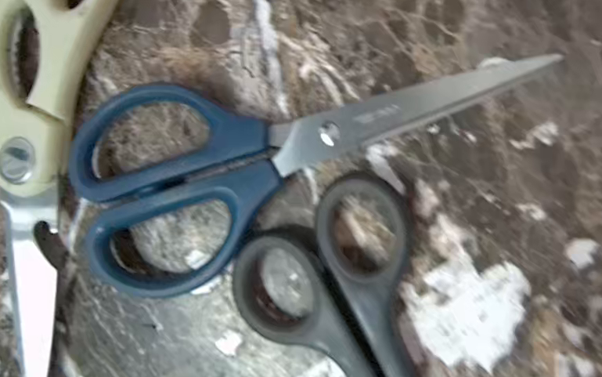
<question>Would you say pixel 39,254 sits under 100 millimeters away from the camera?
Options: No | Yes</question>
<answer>No</answer>
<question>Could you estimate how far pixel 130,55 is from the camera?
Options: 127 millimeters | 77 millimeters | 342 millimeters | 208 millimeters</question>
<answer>208 millimeters</answer>
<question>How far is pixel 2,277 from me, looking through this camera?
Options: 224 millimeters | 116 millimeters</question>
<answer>224 millimeters</answer>
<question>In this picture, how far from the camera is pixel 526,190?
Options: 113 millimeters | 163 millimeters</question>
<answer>163 millimeters</answer>
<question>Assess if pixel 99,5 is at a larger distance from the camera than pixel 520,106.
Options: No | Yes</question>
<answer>Yes</answer>
